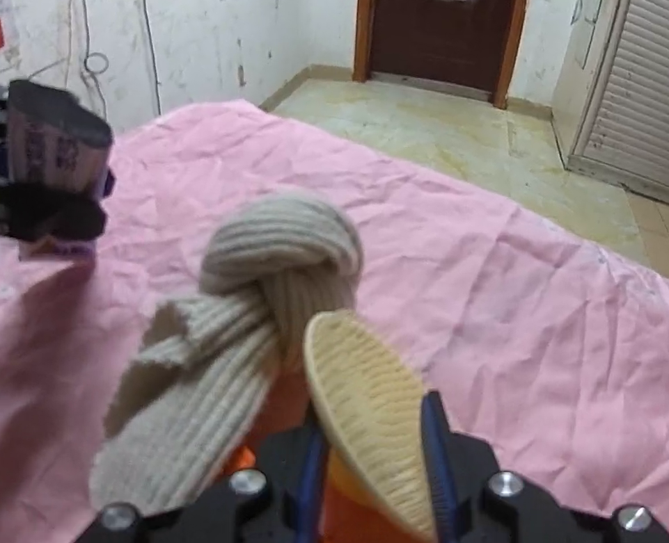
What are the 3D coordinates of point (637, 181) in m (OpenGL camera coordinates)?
(1.404, 0.458, -1.618)

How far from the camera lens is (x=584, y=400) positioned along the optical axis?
14.2 cm

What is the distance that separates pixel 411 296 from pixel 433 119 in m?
2.059

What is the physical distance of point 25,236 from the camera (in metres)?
0.117

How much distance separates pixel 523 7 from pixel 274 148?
2251 millimetres

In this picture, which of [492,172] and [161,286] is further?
[492,172]

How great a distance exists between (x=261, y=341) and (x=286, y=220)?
3.8 cm

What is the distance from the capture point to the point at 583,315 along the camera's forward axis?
171 millimetres

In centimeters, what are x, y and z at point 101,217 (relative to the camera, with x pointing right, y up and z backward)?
(-8.3, 2.0, -13.5)

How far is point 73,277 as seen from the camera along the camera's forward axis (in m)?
0.189

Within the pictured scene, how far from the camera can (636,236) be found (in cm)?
142.4

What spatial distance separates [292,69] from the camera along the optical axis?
225.5 centimetres

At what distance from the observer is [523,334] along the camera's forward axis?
16.6 cm

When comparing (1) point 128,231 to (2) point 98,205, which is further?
(1) point 128,231

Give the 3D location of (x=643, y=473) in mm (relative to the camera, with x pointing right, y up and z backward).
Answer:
(114, -74, -115)

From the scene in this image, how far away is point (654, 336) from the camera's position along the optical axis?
0.160 m

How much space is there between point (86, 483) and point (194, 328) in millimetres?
74

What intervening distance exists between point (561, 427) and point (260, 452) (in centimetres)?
11.2

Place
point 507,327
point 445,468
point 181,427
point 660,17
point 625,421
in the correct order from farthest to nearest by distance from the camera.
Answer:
point 660,17
point 507,327
point 625,421
point 181,427
point 445,468

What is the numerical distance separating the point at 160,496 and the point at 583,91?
6.757ft

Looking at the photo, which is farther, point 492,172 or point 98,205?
point 492,172

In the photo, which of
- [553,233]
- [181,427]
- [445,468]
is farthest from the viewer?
[553,233]

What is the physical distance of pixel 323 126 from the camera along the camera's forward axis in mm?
1958
